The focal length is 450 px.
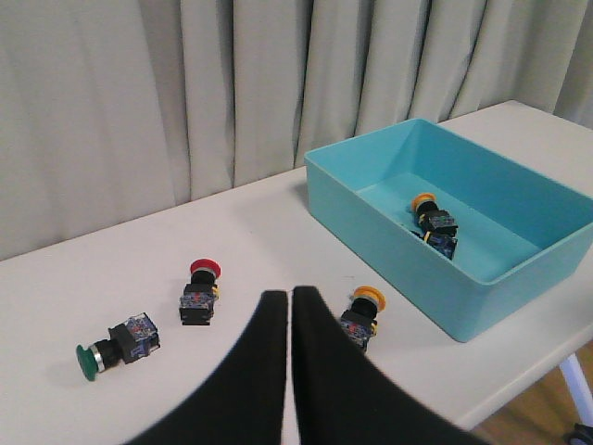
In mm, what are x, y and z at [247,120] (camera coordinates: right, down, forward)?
(-73, -121, 680)

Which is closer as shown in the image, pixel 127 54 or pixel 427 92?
pixel 127 54

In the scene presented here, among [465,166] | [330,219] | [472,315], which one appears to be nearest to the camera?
[472,315]

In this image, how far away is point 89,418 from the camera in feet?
1.42

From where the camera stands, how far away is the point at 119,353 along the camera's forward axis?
46.2 centimetres

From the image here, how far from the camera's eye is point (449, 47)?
82.2cm

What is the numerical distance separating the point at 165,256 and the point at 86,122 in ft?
0.64

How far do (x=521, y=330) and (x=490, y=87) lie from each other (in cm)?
59.9

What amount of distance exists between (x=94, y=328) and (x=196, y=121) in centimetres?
29.4

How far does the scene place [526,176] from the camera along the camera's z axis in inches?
24.41

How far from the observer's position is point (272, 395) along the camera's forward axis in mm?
70

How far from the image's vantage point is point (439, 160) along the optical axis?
0.74m

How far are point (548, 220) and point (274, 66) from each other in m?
0.43

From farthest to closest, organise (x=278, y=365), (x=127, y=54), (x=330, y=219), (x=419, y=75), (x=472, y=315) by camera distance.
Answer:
(x=419, y=75), (x=330, y=219), (x=127, y=54), (x=472, y=315), (x=278, y=365)

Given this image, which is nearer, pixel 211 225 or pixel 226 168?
pixel 211 225

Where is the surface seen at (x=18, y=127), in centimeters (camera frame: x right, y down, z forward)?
(-32.0, -8.6, 52.6)

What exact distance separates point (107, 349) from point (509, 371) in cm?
41.2

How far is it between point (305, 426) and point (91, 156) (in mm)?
584

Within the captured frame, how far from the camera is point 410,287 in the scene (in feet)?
1.77

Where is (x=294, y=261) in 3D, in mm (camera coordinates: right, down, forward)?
(-3, 80, 607)

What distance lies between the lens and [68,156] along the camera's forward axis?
22.60 inches

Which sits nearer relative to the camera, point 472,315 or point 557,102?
point 472,315

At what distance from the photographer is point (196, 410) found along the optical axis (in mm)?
65
